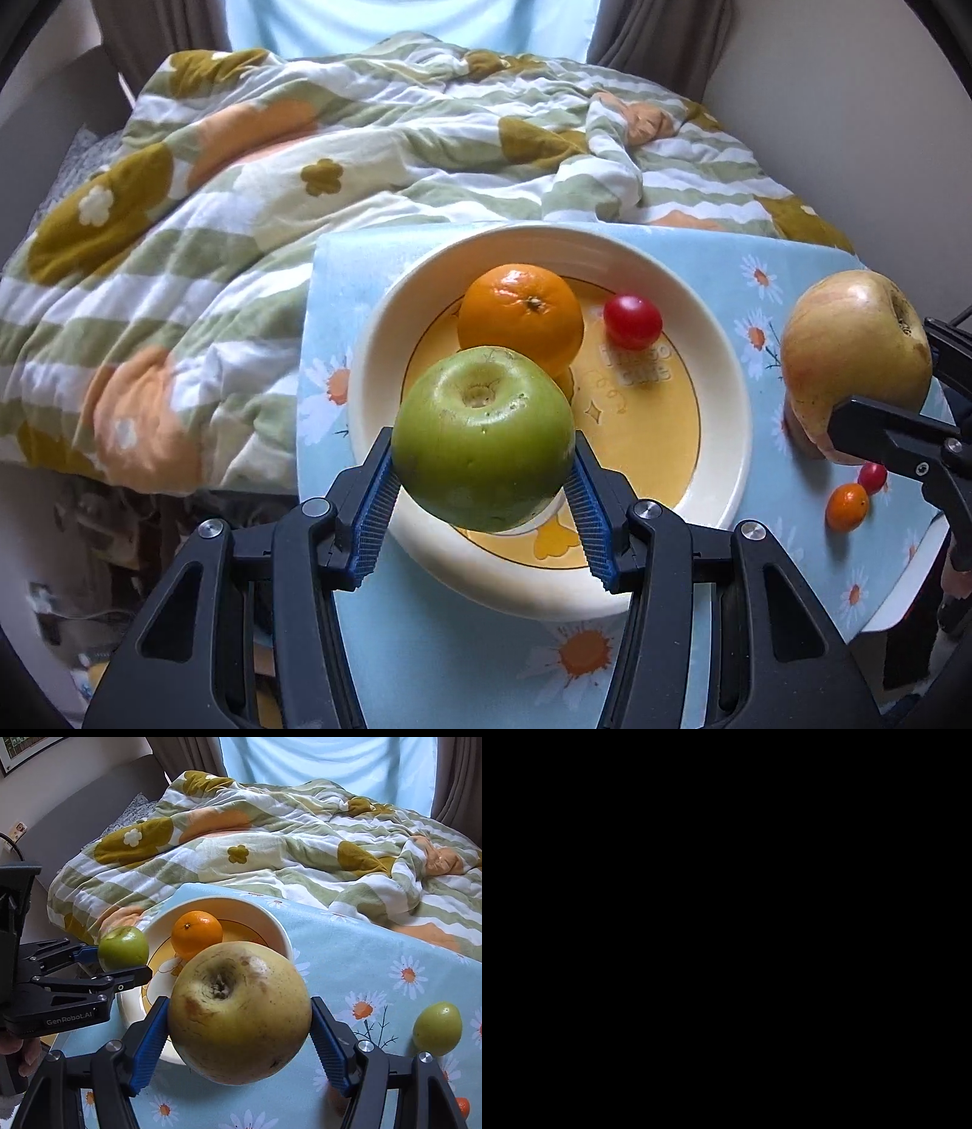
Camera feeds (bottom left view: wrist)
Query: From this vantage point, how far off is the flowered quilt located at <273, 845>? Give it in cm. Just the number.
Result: 63.9
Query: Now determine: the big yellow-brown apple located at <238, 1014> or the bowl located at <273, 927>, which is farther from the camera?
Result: bowl
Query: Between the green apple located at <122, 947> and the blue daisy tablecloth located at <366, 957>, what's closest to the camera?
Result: green apple
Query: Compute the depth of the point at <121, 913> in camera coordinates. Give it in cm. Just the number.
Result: 66.9
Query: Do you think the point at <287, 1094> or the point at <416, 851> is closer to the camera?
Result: point at <287, 1094>
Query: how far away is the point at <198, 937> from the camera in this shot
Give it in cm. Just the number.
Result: 23.3
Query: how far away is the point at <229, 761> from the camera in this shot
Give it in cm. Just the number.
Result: 117.6
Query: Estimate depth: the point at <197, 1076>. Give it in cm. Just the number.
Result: 19.1
